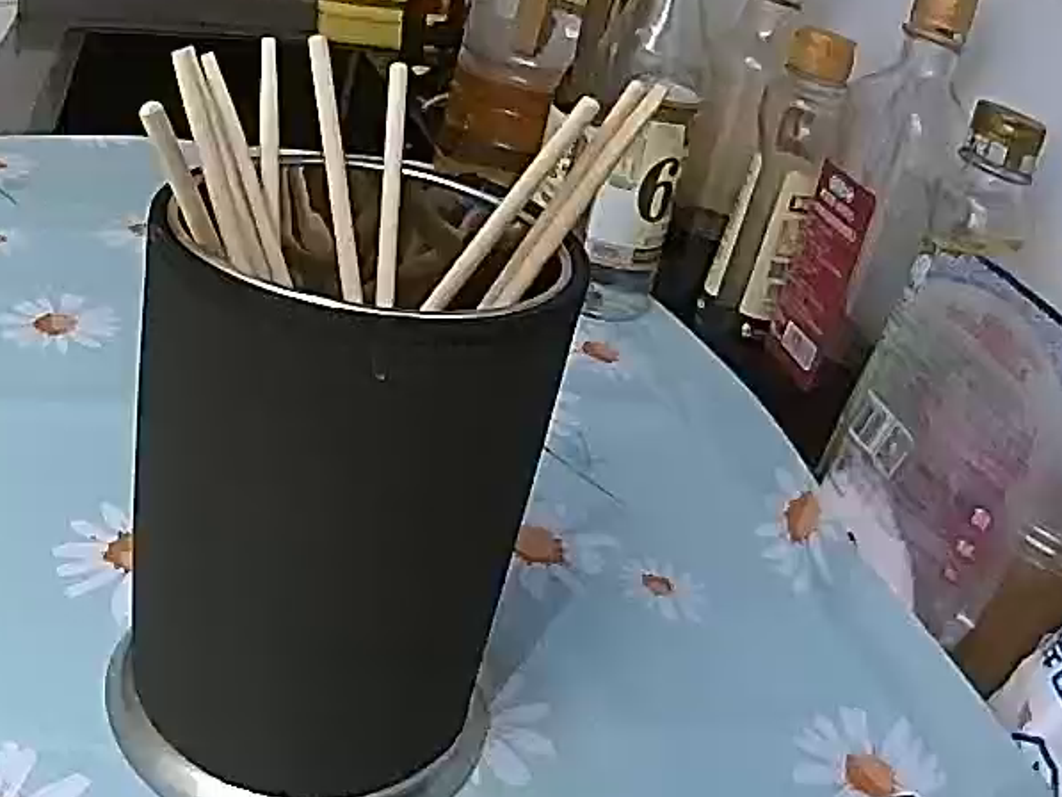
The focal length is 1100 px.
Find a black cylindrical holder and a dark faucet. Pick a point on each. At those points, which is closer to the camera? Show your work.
Black cylindrical holder: pixel (331, 461), depth ≈ 24.0 cm
Dark faucet: pixel (410, 27), depth ≈ 108.4 cm
Depths: 24.0 < 108.4
Closer: black cylindrical holder
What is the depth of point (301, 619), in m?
0.268
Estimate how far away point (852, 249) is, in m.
0.487
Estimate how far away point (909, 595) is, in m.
0.396
